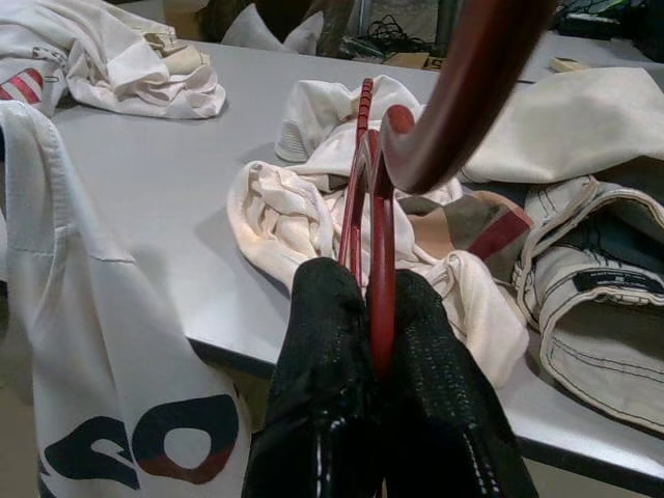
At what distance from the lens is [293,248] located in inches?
11.01

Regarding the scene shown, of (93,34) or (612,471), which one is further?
(93,34)

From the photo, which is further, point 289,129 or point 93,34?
point 93,34

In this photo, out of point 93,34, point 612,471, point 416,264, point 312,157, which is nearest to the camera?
point 612,471

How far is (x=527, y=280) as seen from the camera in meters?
0.243

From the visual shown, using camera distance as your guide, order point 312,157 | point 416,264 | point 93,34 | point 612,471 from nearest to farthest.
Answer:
point 612,471 → point 416,264 → point 312,157 → point 93,34

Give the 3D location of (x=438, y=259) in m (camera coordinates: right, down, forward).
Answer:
(0.067, 0.010, 0.261)

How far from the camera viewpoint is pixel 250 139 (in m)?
0.477

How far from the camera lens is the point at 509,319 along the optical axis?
0.221 metres

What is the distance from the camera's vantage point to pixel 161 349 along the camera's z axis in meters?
0.236

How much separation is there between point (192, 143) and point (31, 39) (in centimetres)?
22.6

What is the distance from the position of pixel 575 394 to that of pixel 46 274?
0.989 feet

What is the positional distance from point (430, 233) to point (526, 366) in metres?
0.096

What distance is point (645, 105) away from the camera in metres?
0.324

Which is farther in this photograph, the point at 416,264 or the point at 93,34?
the point at 93,34

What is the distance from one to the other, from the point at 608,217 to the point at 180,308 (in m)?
0.265

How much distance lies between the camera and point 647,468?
191mm

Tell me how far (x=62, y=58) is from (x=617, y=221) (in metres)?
0.594

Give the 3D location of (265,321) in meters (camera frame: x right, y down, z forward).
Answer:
(-0.041, 0.048, 0.260)

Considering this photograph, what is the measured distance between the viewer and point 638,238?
234 millimetres

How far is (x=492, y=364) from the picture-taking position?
0.209 m

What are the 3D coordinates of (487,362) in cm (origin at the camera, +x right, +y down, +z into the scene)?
(7.8, 6.0, 20.9)

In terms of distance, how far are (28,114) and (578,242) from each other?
0.286 m
